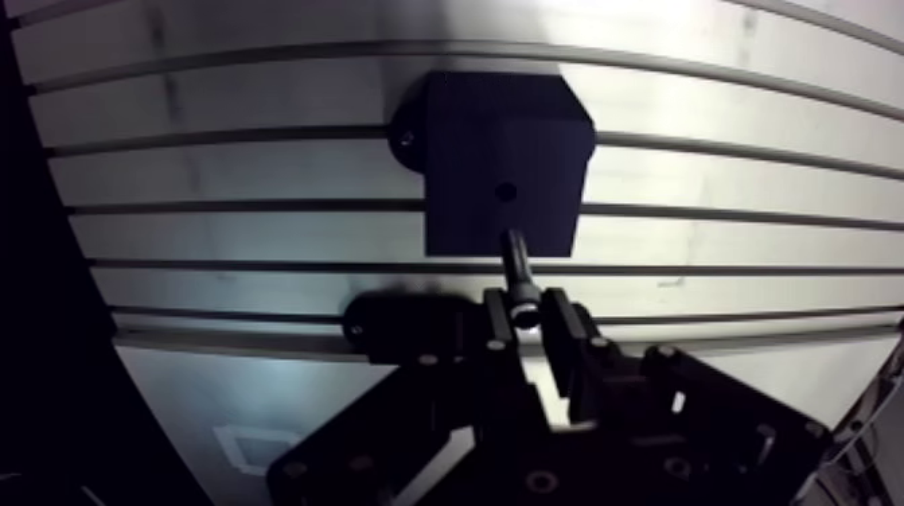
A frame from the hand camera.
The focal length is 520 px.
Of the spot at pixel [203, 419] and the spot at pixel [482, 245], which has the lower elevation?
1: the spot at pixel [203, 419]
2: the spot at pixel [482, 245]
1
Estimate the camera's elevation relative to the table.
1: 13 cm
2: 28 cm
2
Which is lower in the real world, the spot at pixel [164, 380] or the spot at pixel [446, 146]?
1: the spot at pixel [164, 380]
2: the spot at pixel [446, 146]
1
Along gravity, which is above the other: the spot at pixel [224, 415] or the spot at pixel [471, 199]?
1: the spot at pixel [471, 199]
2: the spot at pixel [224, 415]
1
